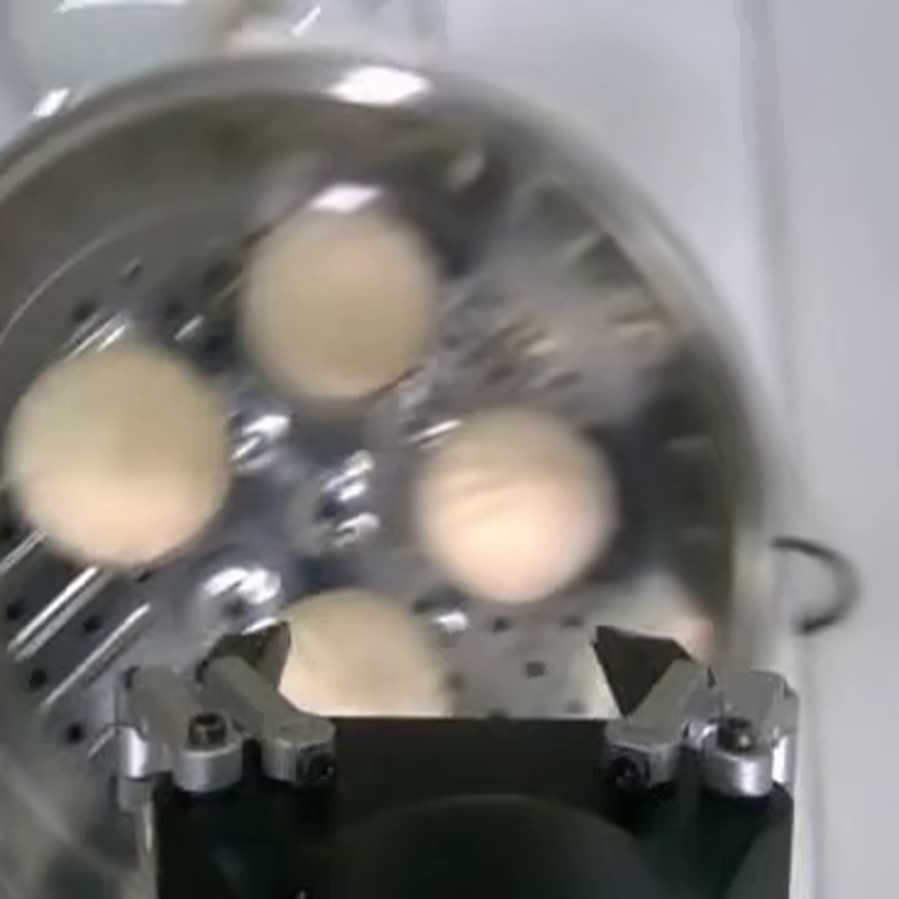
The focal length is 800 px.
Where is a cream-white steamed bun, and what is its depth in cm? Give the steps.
Pixel: (118, 445)
Endpoints: (6, 454), (228, 454)
Apparent size = 228 - 6 = 222 px
Real size ≈ 7.4 cm
Distance = focal length × real size / apparent size = 800 × 7.4 / 222 = 26.7 cm
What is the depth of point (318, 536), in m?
0.307
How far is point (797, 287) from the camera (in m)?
0.561
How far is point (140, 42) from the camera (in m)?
0.504
